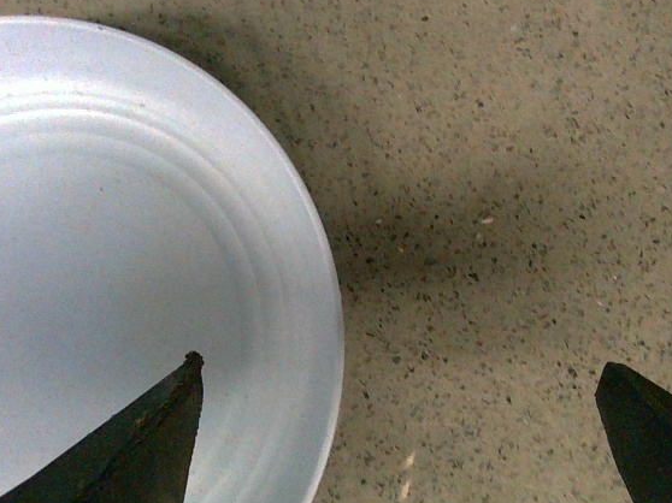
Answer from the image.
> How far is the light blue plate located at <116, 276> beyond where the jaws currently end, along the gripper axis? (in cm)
6.6 cm or so.
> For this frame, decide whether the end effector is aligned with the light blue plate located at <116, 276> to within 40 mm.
No
